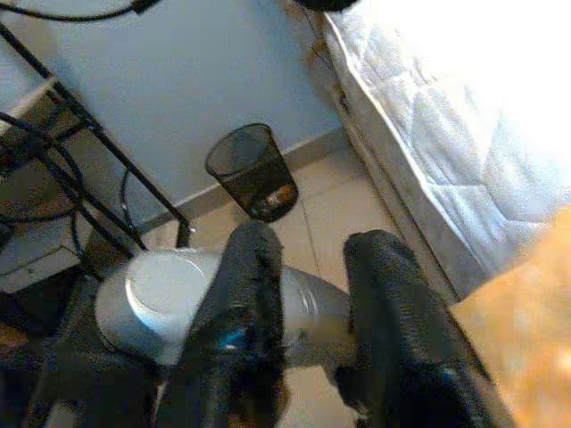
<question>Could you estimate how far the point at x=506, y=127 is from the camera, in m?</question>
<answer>0.281 m</answer>
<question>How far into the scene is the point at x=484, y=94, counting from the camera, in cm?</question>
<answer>31.0 cm</answer>
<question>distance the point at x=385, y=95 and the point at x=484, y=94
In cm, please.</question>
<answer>15.8 cm</answer>
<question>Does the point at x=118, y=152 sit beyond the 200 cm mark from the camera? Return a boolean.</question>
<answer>False</answer>
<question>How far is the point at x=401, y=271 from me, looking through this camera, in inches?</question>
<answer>2.9 in</answer>
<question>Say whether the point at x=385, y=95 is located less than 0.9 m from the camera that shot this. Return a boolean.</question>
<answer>True</answer>
